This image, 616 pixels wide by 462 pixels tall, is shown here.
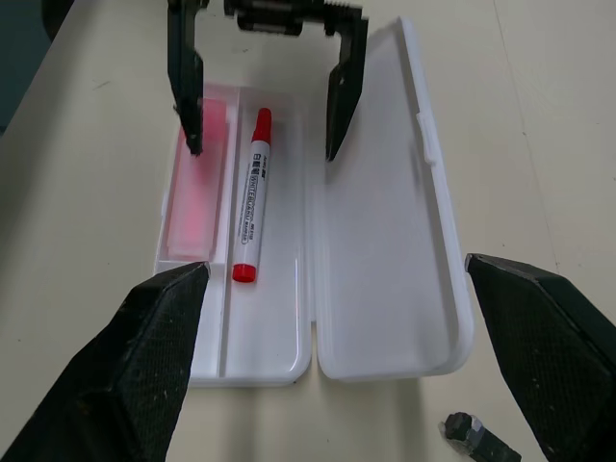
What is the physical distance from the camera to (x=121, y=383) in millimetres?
56

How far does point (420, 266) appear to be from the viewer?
0.491 feet

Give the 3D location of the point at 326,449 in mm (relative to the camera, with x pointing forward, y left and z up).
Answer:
(209, -13, -122)

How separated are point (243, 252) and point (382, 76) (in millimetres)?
130

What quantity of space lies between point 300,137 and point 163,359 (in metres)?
0.240

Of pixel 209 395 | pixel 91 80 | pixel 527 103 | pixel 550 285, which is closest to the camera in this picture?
pixel 550 285

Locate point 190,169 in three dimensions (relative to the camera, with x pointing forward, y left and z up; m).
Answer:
(0.261, 0.078, 0.041)

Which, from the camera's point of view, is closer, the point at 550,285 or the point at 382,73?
the point at 550,285

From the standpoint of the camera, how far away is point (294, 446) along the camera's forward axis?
20.6 cm

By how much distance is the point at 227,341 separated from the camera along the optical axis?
21.9 cm

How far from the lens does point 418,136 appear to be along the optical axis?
0.538 feet

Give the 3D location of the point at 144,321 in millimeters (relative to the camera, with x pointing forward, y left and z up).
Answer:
(66, 28, -16)

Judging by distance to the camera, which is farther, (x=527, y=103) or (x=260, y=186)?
(x=527, y=103)

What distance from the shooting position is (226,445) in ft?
0.654

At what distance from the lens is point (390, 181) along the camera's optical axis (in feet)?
0.595

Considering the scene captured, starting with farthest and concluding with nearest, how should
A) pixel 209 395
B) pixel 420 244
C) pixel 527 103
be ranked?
1. pixel 527 103
2. pixel 209 395
3. pixel 420 244

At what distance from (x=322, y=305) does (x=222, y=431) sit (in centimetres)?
8.8

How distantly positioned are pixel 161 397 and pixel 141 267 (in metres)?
0.175

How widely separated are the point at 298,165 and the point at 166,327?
0.711 feet

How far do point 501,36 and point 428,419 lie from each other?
16.14 inches

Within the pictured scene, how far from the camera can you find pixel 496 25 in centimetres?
42.5

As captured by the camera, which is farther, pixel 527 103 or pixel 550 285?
pixel 527 103

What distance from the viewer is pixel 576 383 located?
0.205ft
